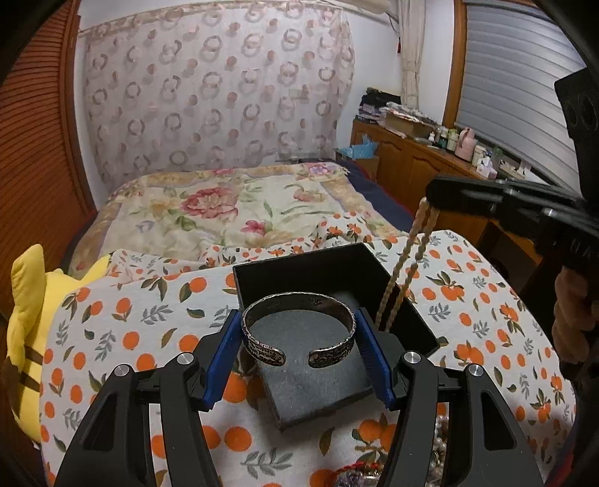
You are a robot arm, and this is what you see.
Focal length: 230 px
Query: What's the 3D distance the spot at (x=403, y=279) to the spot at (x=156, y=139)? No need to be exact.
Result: 198 centimeters
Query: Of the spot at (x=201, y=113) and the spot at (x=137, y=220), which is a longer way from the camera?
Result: the spot at (x=201, y=113)
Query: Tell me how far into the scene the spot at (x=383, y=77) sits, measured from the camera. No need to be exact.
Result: 163 centimeters
